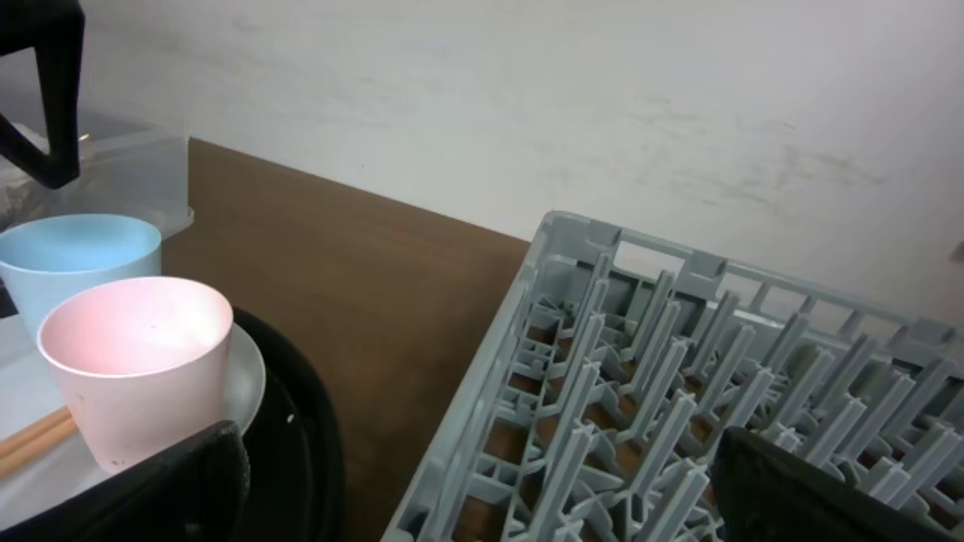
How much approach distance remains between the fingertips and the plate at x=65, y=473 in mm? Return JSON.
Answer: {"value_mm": 108}
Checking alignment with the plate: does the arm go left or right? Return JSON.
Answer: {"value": "left"}
